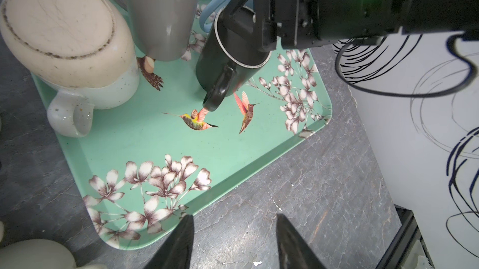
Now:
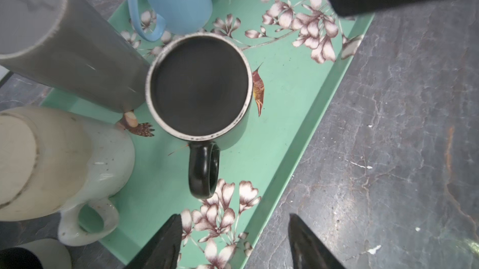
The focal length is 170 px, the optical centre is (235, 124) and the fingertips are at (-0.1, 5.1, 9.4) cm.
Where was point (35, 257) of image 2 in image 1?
out of view
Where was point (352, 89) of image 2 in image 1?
[294, 157]
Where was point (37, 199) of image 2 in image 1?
[79, 71]
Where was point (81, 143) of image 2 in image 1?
[129, 58]
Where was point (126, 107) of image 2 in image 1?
[151, 53]
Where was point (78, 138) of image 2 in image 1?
[130, 53]
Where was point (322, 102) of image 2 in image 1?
[277, 153]
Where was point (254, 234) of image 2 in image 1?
[193, 209]
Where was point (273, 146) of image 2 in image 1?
[236, 159]
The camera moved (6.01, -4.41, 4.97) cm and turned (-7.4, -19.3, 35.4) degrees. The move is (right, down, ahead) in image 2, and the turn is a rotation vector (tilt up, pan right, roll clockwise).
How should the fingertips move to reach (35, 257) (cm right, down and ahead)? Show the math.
Same point in image 1: out of view, so can't triangulate
Depth ≈ 16.9 cm
Right of the camera ≈ -20.0 cm
Down from the camera ≈ 12.4 cm
Offset = (right, down, depth) - fingertips = (-20.0, 12.4, 16.9) - (-0.1, 5.1, 9.4) = (-19.9, 7.3, 7.5) cm
Is that point where the fingertips would close? no
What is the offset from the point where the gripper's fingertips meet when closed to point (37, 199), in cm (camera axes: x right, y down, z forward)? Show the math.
Same point in image 1: (79, 71)
Lens distortion: small
With the camera's turn undone = (79, 71) rotated by (7.4, 19.3, -35.4) degrees = (152, 128)
Disparity in x = 152 - 37 = 115 px
Pixels from centre = 152 - 235 = -83 px
Depth = (focal length × move right - pixels from centre × move ahead) / disparity = (170 × 6.01 - (-83) × 4.97) / 115 = (1021.7 - (-412.51)) / 115 = 1434.21 / 115 = 12.5 cm
Right of the camera ≈ -14.6 cm
Down from the camera ≈ 5.1 cm
Offset = (right, down, depth) - fingertips = (-14.6, 5.1, 12.5) - (-0.1, 5.1, 9.4) = (-14.5, 0.0, 3.1) cm
Is that point where the fingertips would close? no
